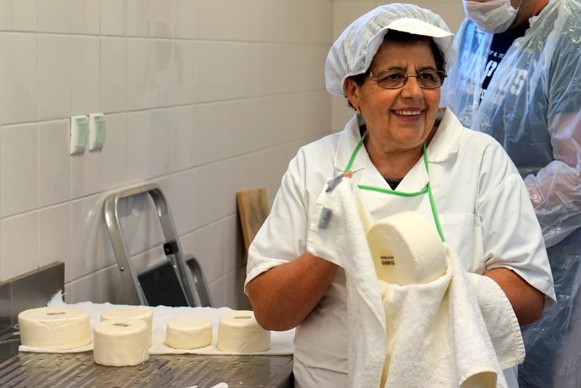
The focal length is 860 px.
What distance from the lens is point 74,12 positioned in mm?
2383

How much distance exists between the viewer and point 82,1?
2418 millimetres

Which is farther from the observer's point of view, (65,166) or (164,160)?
(164,160)

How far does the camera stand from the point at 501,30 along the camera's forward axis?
2.70 meters

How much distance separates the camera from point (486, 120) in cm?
266

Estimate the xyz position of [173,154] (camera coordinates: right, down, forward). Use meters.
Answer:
(-0.41, -0.14, 3.02)

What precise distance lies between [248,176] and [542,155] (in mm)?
1436

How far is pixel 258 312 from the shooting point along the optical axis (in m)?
1.75

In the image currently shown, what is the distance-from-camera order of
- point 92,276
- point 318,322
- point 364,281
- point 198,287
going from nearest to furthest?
point 364,281
point 318,322
point 92,276
point 198,287

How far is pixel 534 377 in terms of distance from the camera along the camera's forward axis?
2.56 m

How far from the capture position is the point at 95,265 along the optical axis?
102 inches

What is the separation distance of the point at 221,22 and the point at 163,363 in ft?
5.71

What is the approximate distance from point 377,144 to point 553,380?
1135 mm

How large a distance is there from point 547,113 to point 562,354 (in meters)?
0.71

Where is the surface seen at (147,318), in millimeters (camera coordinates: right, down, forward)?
(-340, 295, 2039)

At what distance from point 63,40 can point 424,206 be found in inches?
45.6

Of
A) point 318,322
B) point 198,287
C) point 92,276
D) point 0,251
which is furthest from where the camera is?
point 198,287

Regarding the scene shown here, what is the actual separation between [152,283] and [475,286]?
152cm

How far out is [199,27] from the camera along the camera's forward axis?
10.3 ft

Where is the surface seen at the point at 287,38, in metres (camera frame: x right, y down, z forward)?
(-0.02, -0.72, 4.02)

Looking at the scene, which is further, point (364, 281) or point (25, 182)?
point (25, 182)

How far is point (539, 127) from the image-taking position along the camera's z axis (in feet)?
8.38

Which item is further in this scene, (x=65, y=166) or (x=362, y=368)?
(x=65, y=166)
